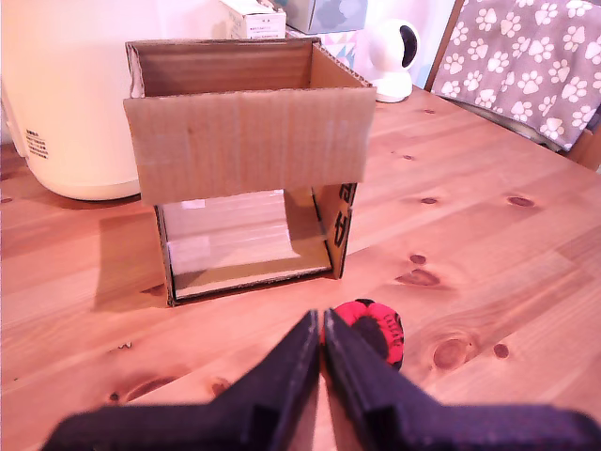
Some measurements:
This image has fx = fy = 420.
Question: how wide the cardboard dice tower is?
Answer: 14.5 centimetres

